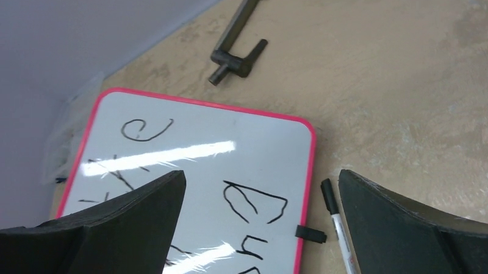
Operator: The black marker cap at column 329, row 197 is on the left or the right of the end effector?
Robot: Right
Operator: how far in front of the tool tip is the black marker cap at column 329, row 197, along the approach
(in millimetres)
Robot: 76 mm
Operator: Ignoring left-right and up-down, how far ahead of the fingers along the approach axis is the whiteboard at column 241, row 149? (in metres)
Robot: 0.120 m
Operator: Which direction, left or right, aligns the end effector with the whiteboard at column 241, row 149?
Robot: Left
